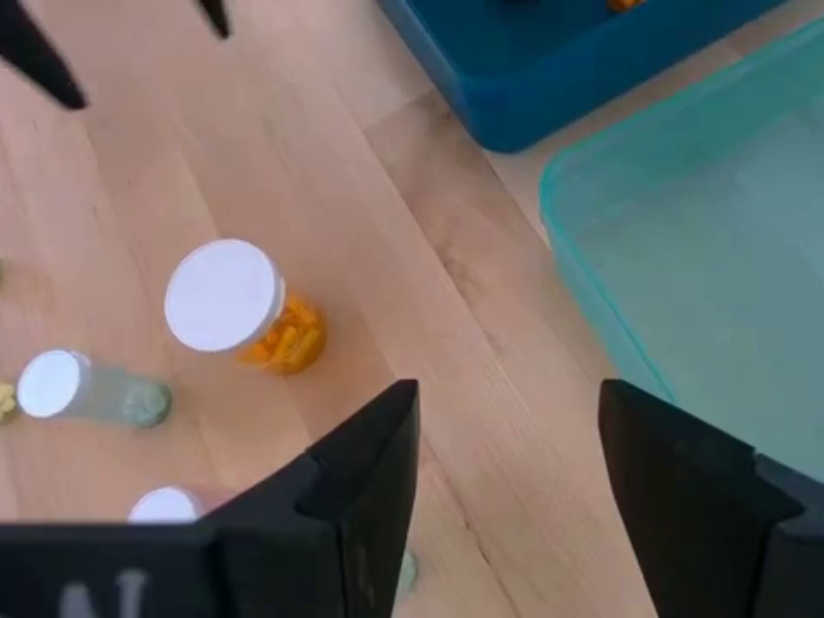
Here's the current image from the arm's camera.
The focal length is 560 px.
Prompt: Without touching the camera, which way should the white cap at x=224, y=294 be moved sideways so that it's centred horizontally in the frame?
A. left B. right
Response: B. right

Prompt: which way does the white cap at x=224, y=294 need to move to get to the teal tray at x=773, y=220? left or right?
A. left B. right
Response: B. right

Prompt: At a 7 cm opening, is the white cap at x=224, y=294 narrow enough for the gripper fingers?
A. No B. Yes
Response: B. Yes

